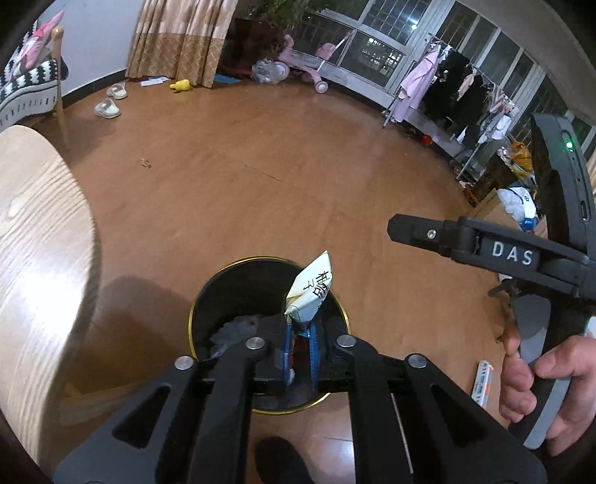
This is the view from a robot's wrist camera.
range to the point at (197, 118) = 40.0 in
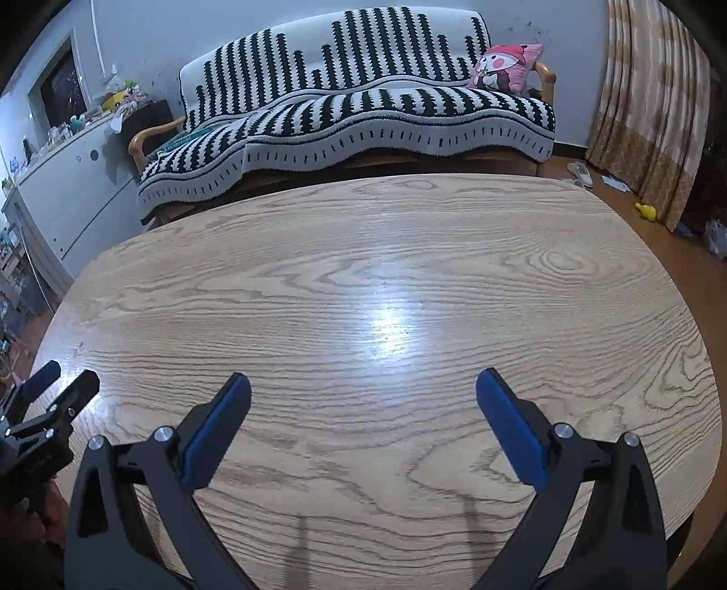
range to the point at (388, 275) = 10.3 in
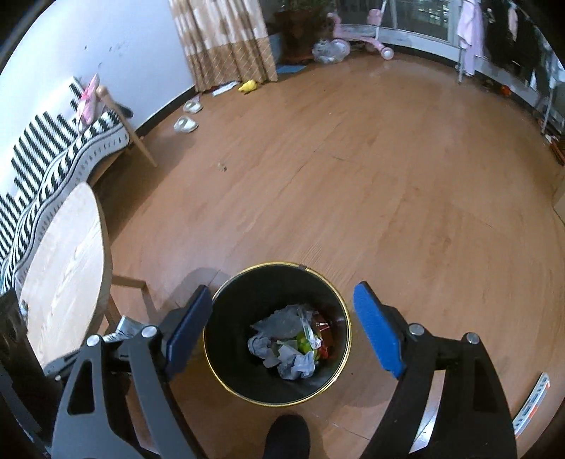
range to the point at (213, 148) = 41.5 in
